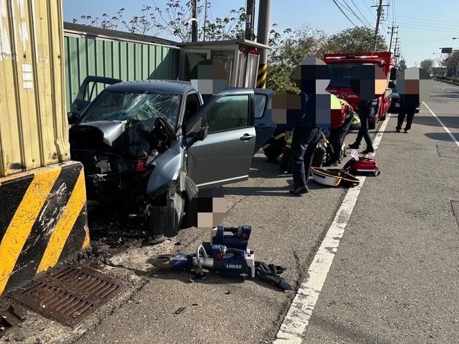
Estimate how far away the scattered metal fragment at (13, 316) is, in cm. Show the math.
Edge pixels: (9, 306), (23, 322)
Physical span: about 16.9 cm
Apparent span = sqrt((23 - 9)^2 + (322 - 306)^2) = 21 px
Focal length: about 420 px
Distance from the camera = focal length * physical span / apparent span = 420 * 16.9 / 21 = 338.0 cm
